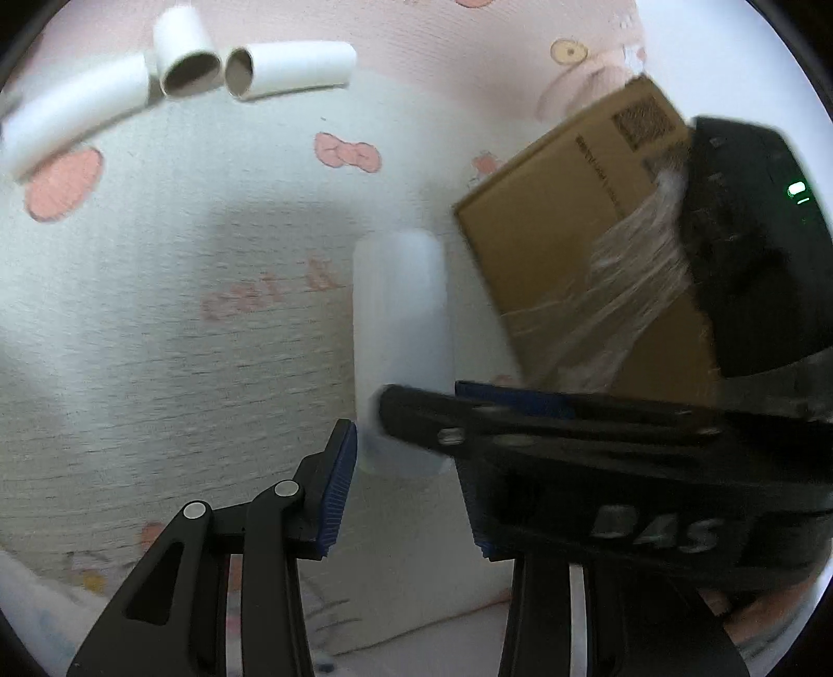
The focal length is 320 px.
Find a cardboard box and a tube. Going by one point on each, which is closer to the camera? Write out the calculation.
Cardboard box: pixel (542, 226), depth ≈ 20.0 cm
Tube: pixel (400, 299), depth ≈ 13.9 cm
Depths: 13.9 < 20.0
Closer: tube
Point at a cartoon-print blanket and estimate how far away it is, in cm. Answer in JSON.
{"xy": [177, 259], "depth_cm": 11.2}
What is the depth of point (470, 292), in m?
0.222
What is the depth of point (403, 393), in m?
0.116
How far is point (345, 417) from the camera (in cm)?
14.6
